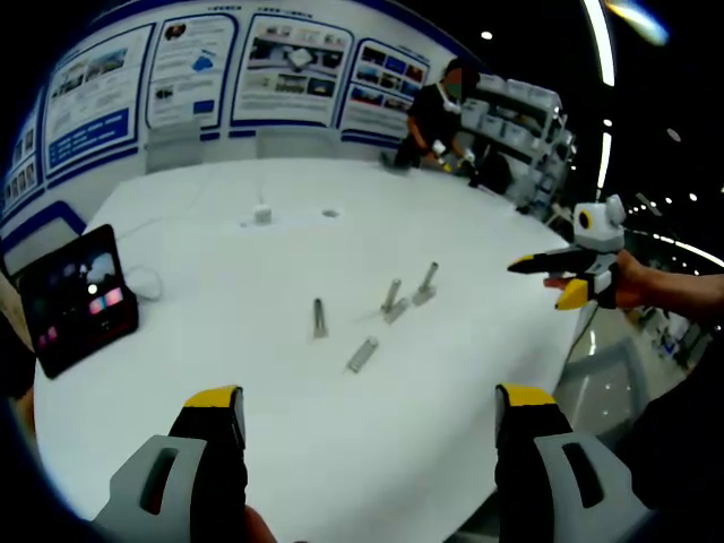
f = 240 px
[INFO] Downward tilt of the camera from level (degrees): 36
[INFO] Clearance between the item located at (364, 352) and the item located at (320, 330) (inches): 1.8
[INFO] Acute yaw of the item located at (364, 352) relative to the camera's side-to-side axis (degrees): 53
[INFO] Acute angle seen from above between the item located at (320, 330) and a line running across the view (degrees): 76
